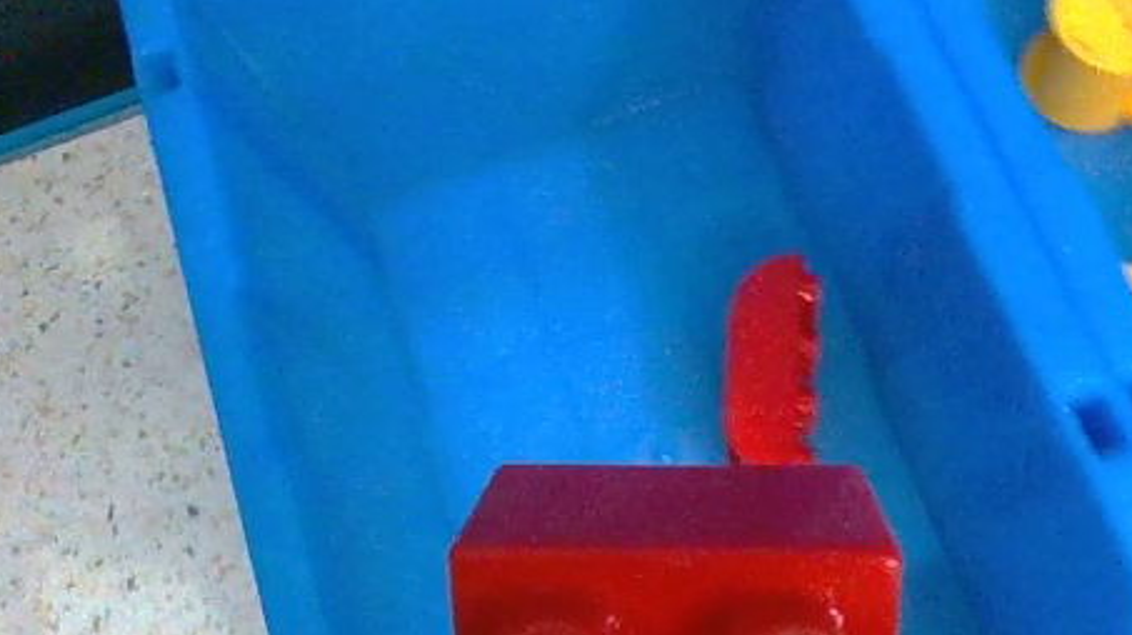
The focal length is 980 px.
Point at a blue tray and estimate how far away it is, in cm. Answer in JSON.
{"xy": [493, 96], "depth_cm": 27.7}
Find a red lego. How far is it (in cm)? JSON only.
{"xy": [675, 633], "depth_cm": 6.5}
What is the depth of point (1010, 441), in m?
0.191
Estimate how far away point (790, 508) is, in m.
0.071
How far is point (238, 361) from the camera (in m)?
0.182
